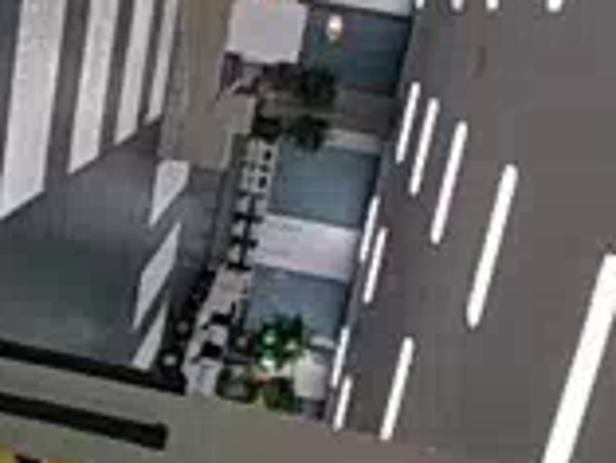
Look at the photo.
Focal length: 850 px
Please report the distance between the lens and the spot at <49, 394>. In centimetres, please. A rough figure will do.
approx. 314 centimetres
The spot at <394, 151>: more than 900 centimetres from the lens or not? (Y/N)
Y
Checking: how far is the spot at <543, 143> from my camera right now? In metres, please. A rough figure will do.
approx. 6.00 metres
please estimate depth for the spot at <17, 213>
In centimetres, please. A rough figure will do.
approx. 346 centimetres
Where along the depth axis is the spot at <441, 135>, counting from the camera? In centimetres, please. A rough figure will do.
approx. 1002 centimetres
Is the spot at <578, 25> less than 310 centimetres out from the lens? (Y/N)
N
